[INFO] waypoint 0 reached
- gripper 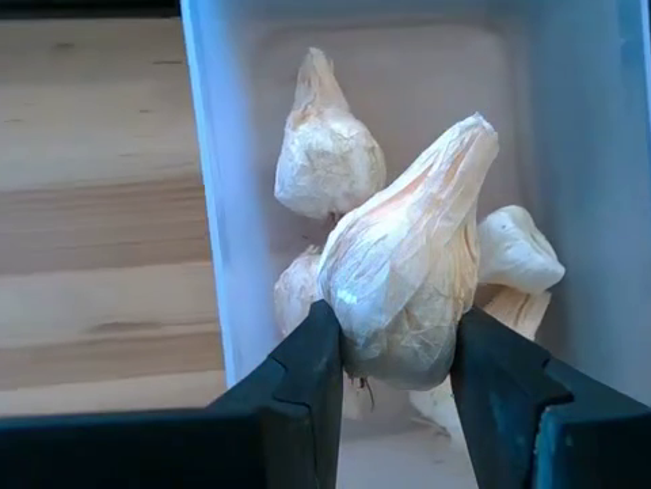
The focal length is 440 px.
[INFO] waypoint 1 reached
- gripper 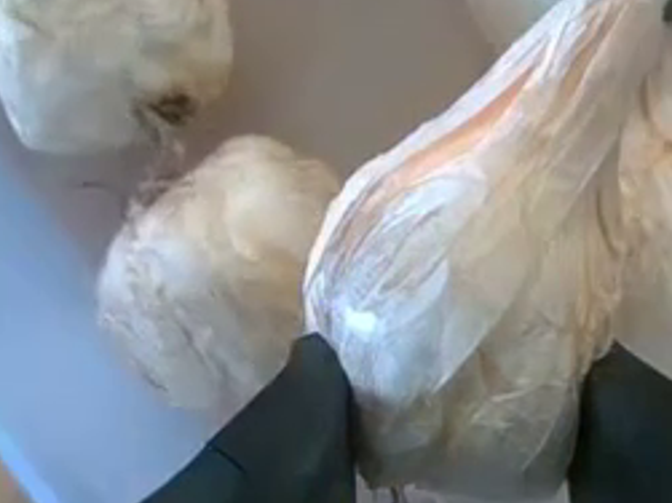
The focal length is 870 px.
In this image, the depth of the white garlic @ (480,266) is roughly 0.092 metres.
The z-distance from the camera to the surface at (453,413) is 0.092 metres.
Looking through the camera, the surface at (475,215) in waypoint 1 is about 0.094 metres away.
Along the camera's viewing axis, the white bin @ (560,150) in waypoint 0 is 0.166 metres out.
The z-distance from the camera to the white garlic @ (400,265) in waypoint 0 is 0.092 metres.
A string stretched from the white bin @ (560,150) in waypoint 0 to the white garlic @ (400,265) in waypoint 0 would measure 0.115 metres.
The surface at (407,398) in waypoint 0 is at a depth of 0.179 metres.
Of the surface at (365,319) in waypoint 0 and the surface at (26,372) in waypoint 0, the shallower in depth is the surface at (365,319) in waypoint 0.
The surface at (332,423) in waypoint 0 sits 0.072 metres from the camera.
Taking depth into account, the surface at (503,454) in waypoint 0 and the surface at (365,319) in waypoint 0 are 0.035 metres apart.
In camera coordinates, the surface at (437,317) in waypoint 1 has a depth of 0.092 metres.
